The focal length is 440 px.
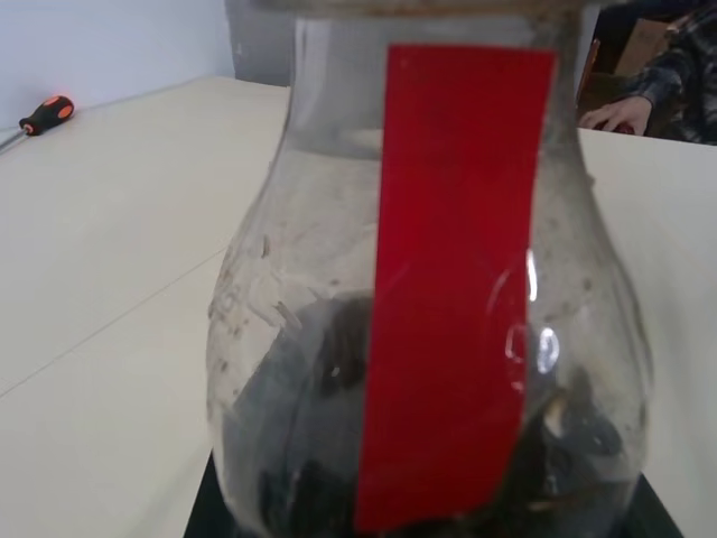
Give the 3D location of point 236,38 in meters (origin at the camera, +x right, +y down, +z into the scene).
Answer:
(-0.228, -0.425, 0.805)

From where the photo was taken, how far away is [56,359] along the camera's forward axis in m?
0.23

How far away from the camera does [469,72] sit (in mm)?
71

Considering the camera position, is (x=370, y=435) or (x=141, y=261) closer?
(x=370, y=435)

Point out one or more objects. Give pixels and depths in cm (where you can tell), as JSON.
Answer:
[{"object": "red label strip", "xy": [454, 280], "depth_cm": 6.4}, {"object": "dark drink", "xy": [301, 447]}]

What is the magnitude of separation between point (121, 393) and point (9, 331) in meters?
0.09

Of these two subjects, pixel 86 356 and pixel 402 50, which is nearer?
pixel 402 50

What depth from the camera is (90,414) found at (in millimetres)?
199

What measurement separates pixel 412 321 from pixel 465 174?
2.4 cm

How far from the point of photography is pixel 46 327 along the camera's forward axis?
245 mm

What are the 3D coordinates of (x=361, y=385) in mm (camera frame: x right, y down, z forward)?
(0, 16, 61)

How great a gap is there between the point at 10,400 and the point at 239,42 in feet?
2.53

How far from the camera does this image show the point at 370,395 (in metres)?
0.06

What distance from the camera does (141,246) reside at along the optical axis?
1.051 feet

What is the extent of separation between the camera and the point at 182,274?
0.29 m

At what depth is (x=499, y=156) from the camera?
69mm

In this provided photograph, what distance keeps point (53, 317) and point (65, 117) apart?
456 mm
